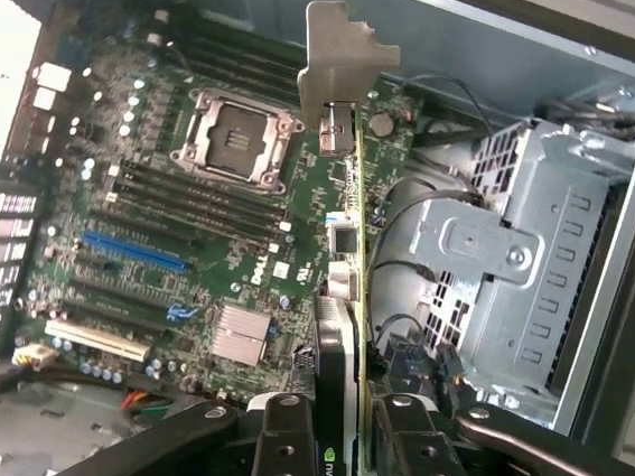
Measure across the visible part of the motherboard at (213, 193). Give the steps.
Actual span ≈ 30.8 cm
Edges: (172, 386), (248, 34)
Apparent span = √((248 − 172)² + (386 − 34)²) = 360 px
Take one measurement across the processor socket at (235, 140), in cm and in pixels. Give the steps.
Actual span ≈ 8.4 cm
Edges: (189, 126), (284, 155)
Apparent span = √((284 − 189)² + (155 − 126)²) = 99 px
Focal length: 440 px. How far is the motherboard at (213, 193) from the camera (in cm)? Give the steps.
Distance from the camera = focal length × actual span / apparent span = 440 × 30.8 / 360 = 37.6 cm
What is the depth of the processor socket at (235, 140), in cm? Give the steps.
Distance from the camera = focal length × actual span / apparent span = 440 × 8.4 / 99 = 37.3 cm
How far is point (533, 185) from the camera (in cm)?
30.4
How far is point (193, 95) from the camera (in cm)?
37.4
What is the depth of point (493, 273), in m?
0.306
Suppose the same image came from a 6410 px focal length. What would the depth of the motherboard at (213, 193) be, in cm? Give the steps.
Distance from the camera = focal length × actual span / apparent span = 6410 × 30.8 / 360 = 548.4 cm
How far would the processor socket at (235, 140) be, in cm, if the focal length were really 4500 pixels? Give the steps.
Distance from the camera = focal length × actual span / apparent span = 4500 × 8.4 / 99 = 381.8 cm
